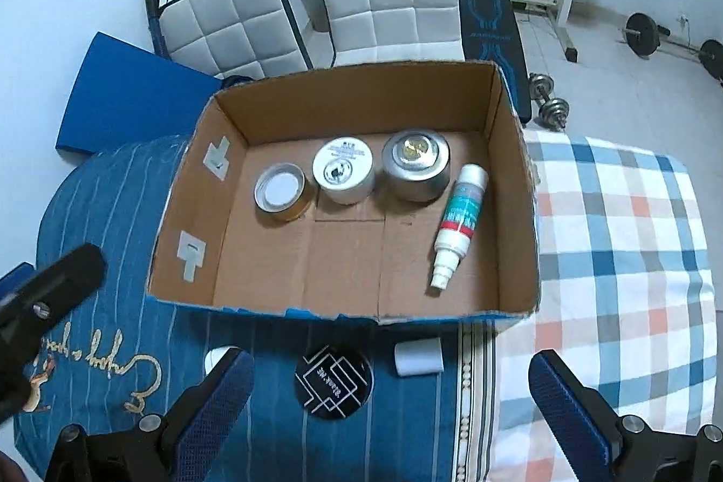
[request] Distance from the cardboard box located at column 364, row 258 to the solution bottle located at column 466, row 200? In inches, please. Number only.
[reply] 4.4
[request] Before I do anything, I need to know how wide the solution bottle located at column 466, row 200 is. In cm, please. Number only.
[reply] 3.1
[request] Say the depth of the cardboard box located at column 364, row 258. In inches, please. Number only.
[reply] 12.6
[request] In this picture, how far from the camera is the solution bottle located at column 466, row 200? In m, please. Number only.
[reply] 0.300
